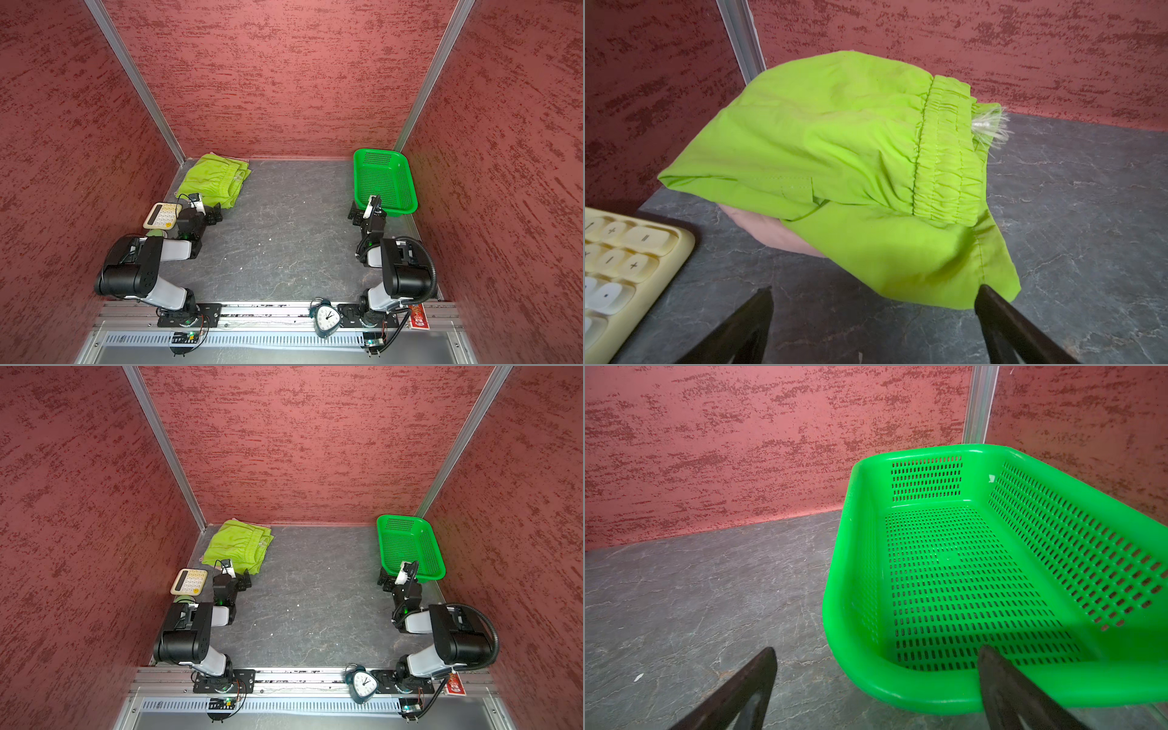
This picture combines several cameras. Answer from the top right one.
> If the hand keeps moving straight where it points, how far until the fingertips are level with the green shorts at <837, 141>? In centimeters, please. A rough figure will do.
9 cm.
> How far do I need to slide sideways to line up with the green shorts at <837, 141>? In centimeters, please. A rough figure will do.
3 cm to the left.
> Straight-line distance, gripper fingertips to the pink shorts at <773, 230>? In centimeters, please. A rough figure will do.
11 cm.
